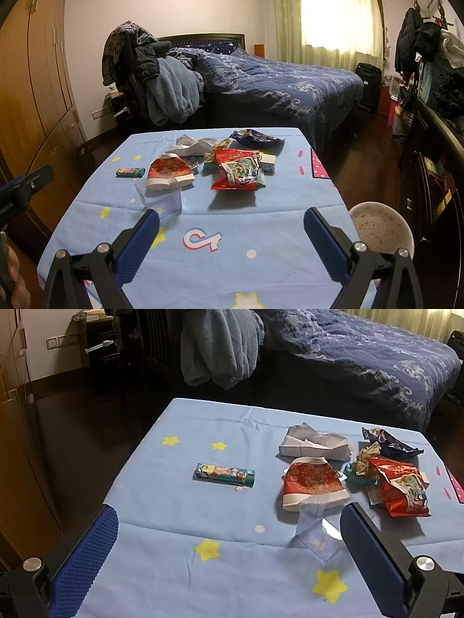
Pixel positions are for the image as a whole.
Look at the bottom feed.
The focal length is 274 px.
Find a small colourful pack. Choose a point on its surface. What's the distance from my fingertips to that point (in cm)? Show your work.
Where the fingertips would meet: pixel (227, 499), depth ~ 13.1 cm
Small colourful pack: pixel (225, 473), depth ~ 36.2 cm
Ahead = object depth - fingertip depth = 36.2 - 13.1 = 23.1 cm
Right of the fingertips ~ -0.2 cm
Down from the fingertips ~ 2.5 cm
Total distance = sqrt(ahead**2 + right**2 + down**2) = sqrt(23.1**2 + (-0.2)**2 + 2.5**2) = 23.2 cm
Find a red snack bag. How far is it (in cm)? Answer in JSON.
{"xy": [402, 486], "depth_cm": 30.5}
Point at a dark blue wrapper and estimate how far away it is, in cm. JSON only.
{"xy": [389, 442], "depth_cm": 43.1}
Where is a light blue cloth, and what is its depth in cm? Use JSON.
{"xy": [214, 585], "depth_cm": 23.1}
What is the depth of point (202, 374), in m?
0.841
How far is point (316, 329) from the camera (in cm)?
102.6
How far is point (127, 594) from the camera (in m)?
0.211
